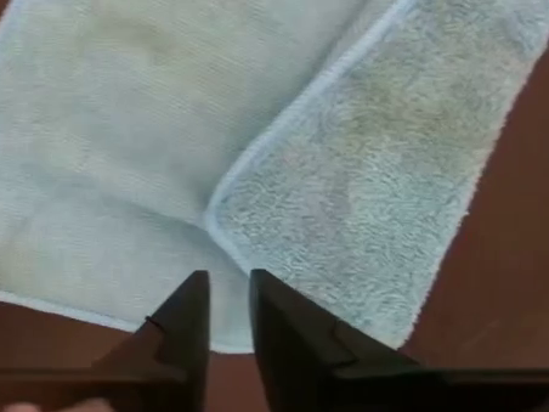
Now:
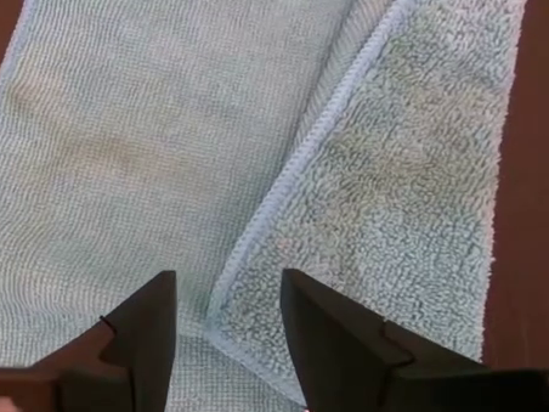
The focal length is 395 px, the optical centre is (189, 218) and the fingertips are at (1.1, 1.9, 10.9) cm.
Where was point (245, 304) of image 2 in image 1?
[243, 203]
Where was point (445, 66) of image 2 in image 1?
[485, 21]
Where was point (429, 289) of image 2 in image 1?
[404, 227]
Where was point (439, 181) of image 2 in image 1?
[442, 133]
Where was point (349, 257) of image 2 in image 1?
[343, 182]
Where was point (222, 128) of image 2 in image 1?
[257, 38]
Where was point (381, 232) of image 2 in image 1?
[378, 168]
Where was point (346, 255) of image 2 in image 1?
[341, 181]
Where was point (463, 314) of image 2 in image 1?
[426, 253]
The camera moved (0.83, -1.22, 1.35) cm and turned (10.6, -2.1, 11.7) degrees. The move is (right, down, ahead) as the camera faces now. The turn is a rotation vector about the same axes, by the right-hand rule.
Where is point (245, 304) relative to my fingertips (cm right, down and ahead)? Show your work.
In image 1: (243, 203)
Lens distortion: small
Without the rotation = (243, 203) rotated by (-10.6, 2.1, -11.7) degrees = (262, 264)
Shift in y = 264 - 304 = -40 px
Pixels from centre = 264 - 218 = 46 px
Depth = (focal length · move down - pixels from centre · move ahead) / shift = (395 · (-1.22) - 46 · 1.35) / (-40) = (-481.9 - 62.1) / (-40) = -544 / (-40) = 13.6 cm
Right of the camera = (x - centre x) · depth / focal length = (245 - 189) · 13.6 / 395 = 1.9 cm
Down from the camera = (y - centre y) · depth / focal length = (304 - 218) · 13.6 / 395 = 3.0 cm
Offset = (right, down, depth) - fingertips = (1.9, 3.0, 13.6) - (1.1, 1.9, 10.9) = (0.8, 1.1, 2.7) cm
Would closing now pinch that exact spot? no
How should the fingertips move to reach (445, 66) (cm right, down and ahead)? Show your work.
In image 1: (485, 21)
Lens distortion: small
Without the rotation = (485, 21) rotated by (-10.6, 2.1, -11.7) degrees = (445, 49)
Shift in y = 49 - 66 = -17 px
Pixels from centre = 49 - 218 = -169 px
Depth = (focal length · move down - pixels from centre · move ahead) / shift = (395 · (-1.22) - (-169) · 1.35) / (-17) = (-481.9 - (-228.15)) / (-17) = -253.75 / (-17) = 14.9 cm
Right of the camera ≈ 9.8 cm
Down from the camera ≈ -5.8 cm
Offset = (right, down, depth) - fingertips = (9.8, -5.8, 14.9) - (1.1, 1.9, 10.9) = (8.7, -7.7, 4.0) cm
Would closing now pinch that exact spot? no
